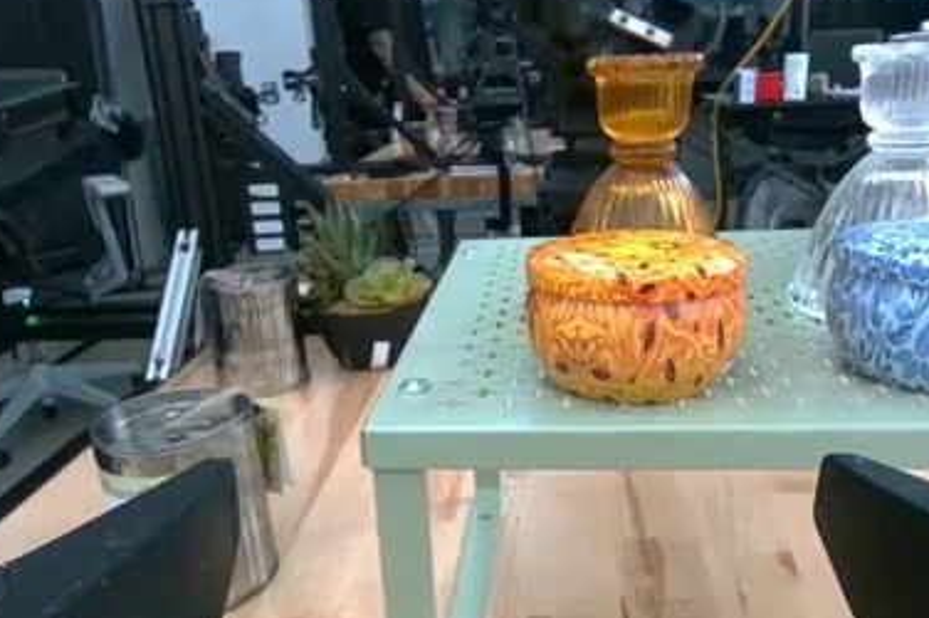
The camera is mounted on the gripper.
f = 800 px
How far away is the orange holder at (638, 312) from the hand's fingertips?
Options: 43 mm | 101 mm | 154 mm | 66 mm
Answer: 101 mm
